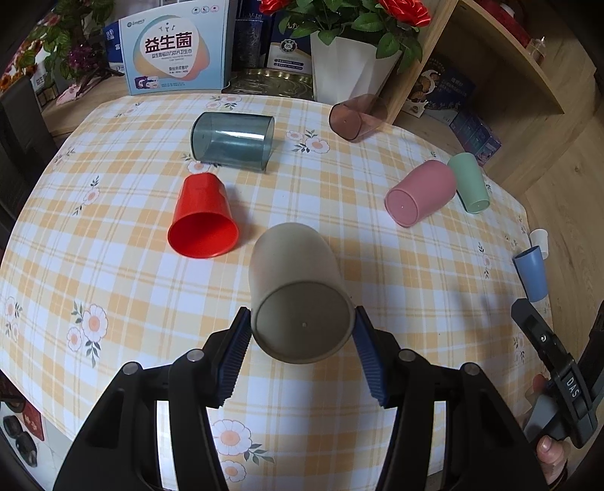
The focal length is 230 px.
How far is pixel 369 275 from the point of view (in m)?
0.248

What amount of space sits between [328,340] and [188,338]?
0.144 meters

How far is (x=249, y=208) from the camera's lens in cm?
25.4

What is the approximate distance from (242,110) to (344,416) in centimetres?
45.6

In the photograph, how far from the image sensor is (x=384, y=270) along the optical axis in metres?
0.255

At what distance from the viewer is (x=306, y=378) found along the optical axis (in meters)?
0.188

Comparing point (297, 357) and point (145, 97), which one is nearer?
point (297, 357)

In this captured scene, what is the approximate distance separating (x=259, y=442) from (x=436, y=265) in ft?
0.969

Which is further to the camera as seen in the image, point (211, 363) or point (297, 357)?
point (297, 357)

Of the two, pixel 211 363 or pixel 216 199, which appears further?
pixel 216 199

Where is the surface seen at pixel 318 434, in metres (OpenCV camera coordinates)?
(0.017, 0.168, 0.164)

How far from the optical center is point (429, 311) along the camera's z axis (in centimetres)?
24.4

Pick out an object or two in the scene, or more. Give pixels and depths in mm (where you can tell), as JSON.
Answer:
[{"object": "wooden shelf", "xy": [491, 68]}, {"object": "beige cup", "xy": [298, 291], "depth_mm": 95}]

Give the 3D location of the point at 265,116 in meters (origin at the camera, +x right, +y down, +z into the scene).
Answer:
(-0.041, -0.157, 0.238)

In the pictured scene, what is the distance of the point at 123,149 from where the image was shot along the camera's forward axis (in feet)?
0.849

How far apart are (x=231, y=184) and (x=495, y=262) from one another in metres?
0.458

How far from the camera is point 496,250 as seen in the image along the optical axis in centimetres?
33.4

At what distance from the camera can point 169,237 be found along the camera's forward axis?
177mm
